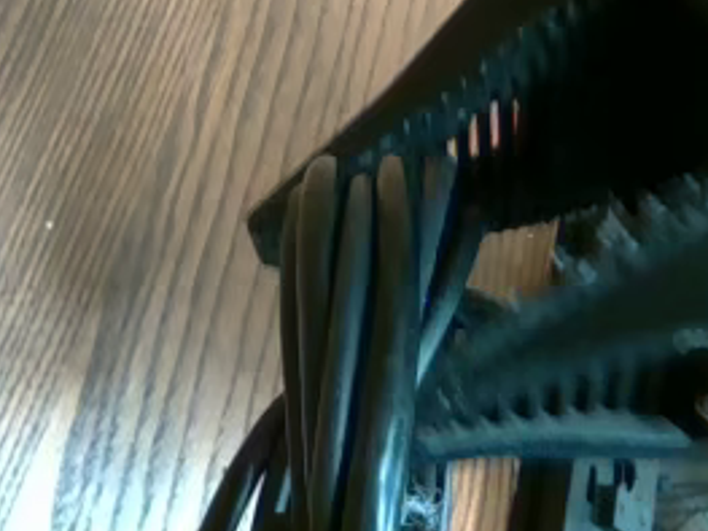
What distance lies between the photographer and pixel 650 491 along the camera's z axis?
375mm

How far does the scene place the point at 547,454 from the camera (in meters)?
0.15

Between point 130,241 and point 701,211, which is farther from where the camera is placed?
point 130,241

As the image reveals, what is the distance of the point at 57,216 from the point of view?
234 millimetres

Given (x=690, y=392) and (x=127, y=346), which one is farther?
(x=127, y=346)

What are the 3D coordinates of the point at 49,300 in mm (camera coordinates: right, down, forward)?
(-79, 9, 229)

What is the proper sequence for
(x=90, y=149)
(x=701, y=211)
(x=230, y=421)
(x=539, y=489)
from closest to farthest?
(x=701, y=211), (x=90, y=149), (x=230, y=421), (x=539, y=489)

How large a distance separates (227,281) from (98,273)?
45mm

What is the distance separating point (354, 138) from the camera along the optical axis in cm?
14.6

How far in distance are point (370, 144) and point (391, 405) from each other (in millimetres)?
68

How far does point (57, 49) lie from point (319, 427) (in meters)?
0.19

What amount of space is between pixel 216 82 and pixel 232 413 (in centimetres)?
10.5

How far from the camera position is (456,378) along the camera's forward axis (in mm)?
125

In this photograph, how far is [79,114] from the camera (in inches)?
9.56

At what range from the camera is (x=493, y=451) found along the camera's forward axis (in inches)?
5.52

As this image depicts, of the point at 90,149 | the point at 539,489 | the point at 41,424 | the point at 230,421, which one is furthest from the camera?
the point at 539,489

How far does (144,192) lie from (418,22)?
0.532 ft

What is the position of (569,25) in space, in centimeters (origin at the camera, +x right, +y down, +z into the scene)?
(3.5, -3.9, 14.3)

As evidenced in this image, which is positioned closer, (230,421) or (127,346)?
(127,346)

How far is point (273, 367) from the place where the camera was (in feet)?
0.92

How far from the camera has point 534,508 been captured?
1.155 ft

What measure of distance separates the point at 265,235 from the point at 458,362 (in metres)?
0.05

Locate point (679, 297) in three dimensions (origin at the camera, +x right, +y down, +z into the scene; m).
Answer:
(0.042, 0.004, 0.113)
